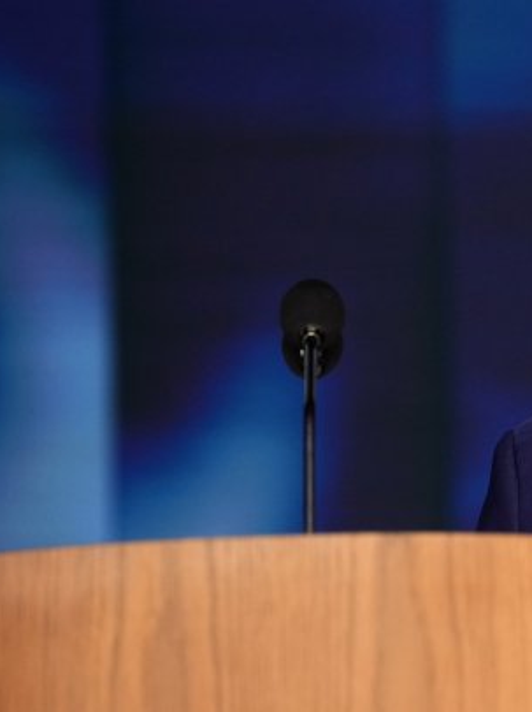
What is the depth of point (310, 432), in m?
5.490
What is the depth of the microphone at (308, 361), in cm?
569.1
